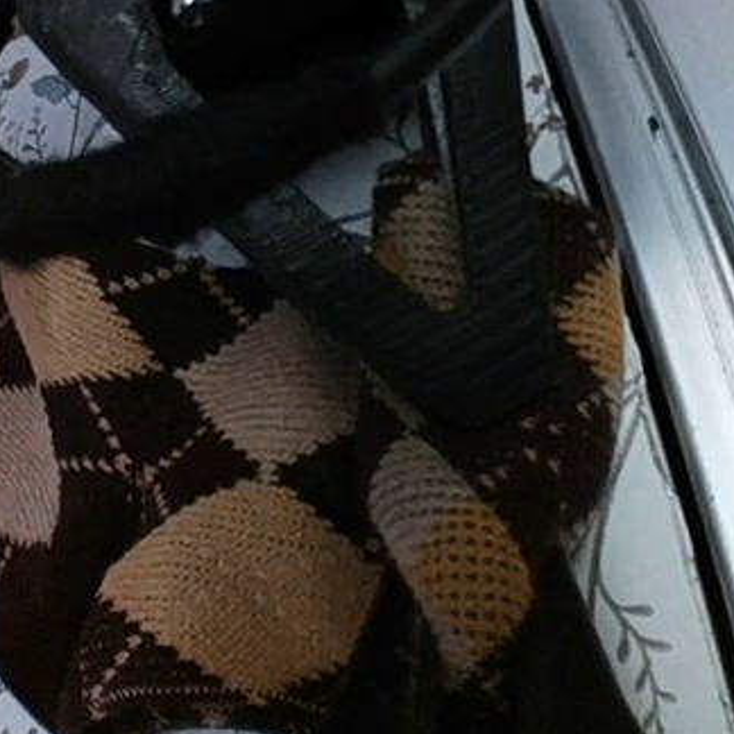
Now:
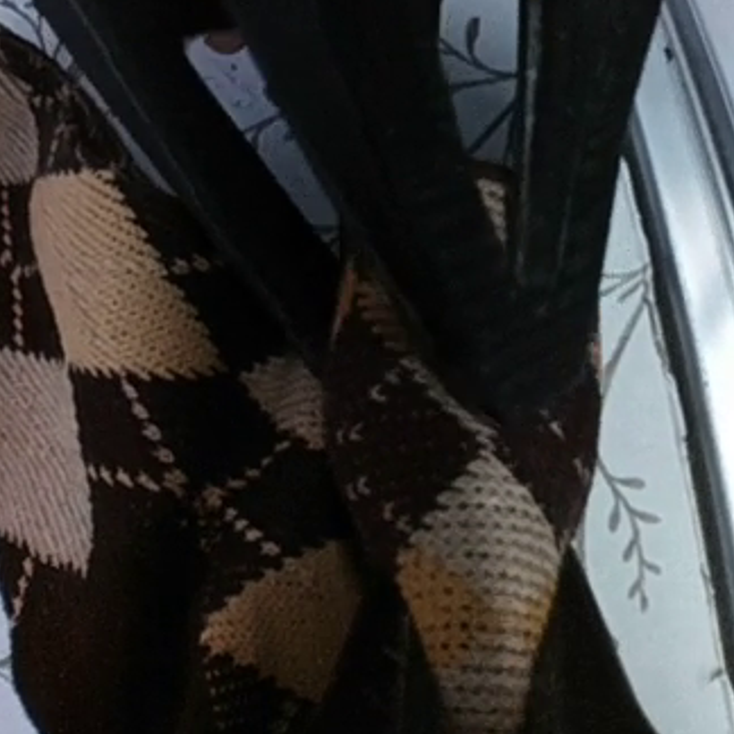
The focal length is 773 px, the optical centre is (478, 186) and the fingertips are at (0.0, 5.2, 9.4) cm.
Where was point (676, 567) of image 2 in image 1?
[692, 695]
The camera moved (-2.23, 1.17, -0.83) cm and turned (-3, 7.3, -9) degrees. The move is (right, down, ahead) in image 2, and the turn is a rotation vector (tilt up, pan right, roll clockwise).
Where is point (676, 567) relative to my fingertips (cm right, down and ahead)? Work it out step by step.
In image 1: (692, 695)
Lens distortion: significant, but it mostly cancels in the depth
Corrected for the turn = (692, 695) rotated by (3, -7.3, 9) degrees = (510, 648)
Disparity in x = 510 - 676 = -166 px
Pixels from centre = 510 - 478 = 32 px
Depth = (focal length × move right - pixels from centre × move ahead) / disparity = (773 × (-2.23) - 32 × (-0.83)) / (-166) = (-1723.79 - (-26.56)) / (-166) = -1697.23 / (-166) = 10.2 cm
Right of the camera ≈ 2.9 cm
Down from the camera ≈ 5.6 cm
Offset = (right, down, depth) - fingertips = (2.9, 5.6, 10.2) - (0.0, 5.2, 9.4) = (2.9, 0.4, 0.8) cm
Between the fingers? maybe
